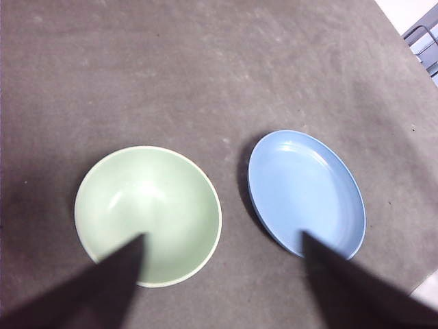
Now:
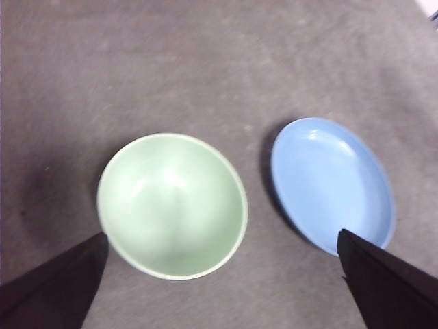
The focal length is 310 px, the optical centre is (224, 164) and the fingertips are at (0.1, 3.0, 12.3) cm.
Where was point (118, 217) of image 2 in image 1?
[95, 229]
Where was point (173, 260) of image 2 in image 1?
[150, 268]
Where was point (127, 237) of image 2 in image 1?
[105, 248]
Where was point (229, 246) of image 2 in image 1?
[205, 254]
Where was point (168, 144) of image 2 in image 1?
[146, 157]
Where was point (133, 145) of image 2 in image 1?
[110, 158]
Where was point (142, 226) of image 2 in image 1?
[119, 237]
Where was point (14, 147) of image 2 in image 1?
out of view
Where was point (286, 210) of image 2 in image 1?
[261, 219]
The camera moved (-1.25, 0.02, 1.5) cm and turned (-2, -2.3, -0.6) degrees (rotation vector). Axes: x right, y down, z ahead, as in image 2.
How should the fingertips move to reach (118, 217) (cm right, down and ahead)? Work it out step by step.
Match in image 1: (95, 229)
Lens distortion: small
With the camera's turn undone = (95, 229) rotated by (2, 2.3, 0.6) degrees = (110, 216)
Shift in x = 110 - 118 = -8 px, too small to triangulate
Depth by eye ≈ 28.3 cm
Right of the camera = (x - centre x) · depth / focal length = (118 - 224) · 28.3 / 310 = -9.7 cm
Down from the camera = (y - centre y) · depth / focal length = (217 - 164) · 28.3 / 310 = 4.8 cm
Offset = (right, down, depth) - fingertips = (-9.7, 4.8, 28.3) - (0.1, 3.0, 12.3) = (-9.8, 1.8, 16.0) cm
Would the fingertips close on that exact spot? no
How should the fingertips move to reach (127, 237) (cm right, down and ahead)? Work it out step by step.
Match in image 1: (105, 248)
Lens distortion: small
With the camera's turn undone = (105, 248) rotated by (2, 2.3, 0.6) degrees = (119, 234)
Shift in x = 119 - 127 = -8 px, too small to triangulate
Depth by eye ≈ 28.2 cm
Right of the camera = (x - centre x) · depth / focal length = (127 - 224) · 28.2 / 310 = -8.8 cm
Down from the camera = (y - centre y) · depth / focal length = (237 - 164) · 28.2 / 310 = 6.6 cm
Offset = (right, down, depth) - fingertips = (-8.8, 6.6, 28.2) - (0.1, 3.0, 12.3) = (-8.9, 3.6, 15.9) cm
Would the fingertips close on that exact spot? no
